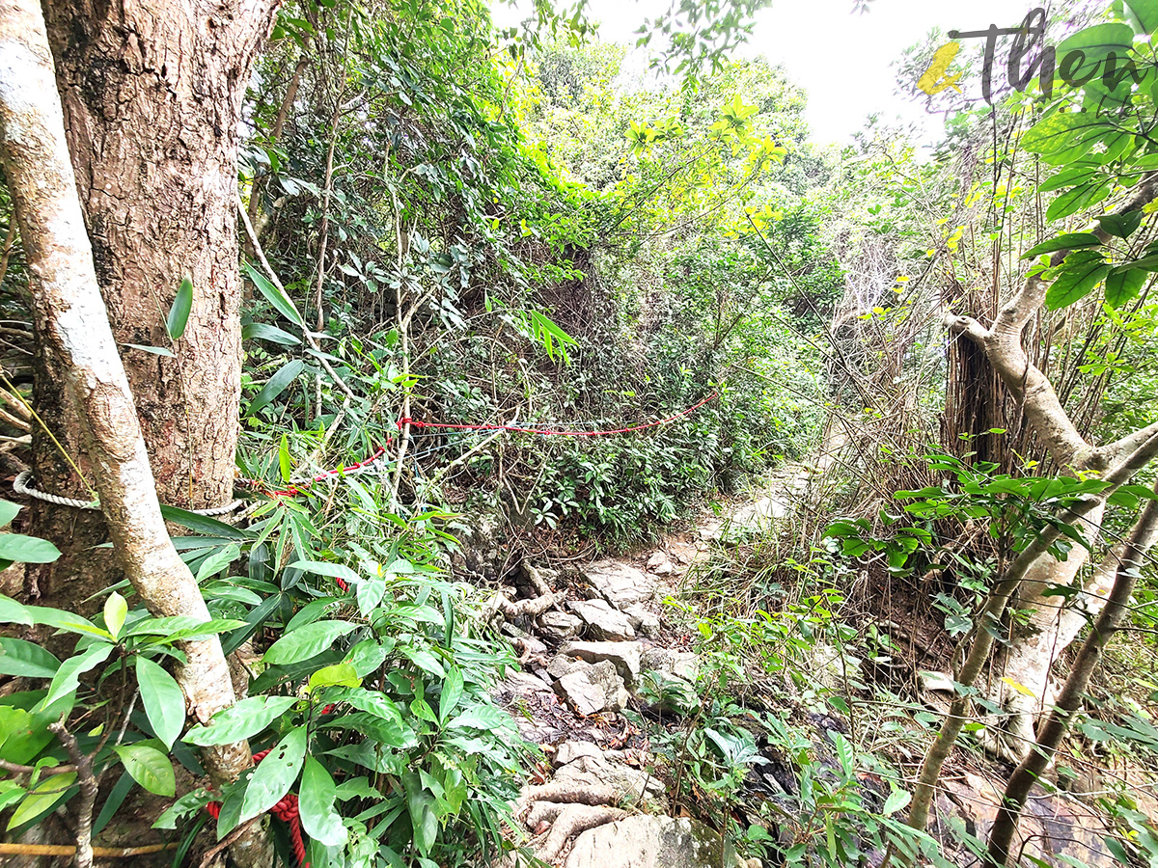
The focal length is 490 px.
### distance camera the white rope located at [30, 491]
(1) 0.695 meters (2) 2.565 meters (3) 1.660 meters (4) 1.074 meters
(4)

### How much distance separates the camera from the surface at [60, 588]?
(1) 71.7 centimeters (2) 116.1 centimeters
(2)

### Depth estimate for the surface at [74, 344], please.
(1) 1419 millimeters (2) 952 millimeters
(2)

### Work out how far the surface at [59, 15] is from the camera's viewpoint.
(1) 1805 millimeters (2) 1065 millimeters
(2)

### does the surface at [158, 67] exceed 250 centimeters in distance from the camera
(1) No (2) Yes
(1)

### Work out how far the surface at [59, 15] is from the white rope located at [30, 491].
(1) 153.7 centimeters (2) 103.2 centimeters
(2)

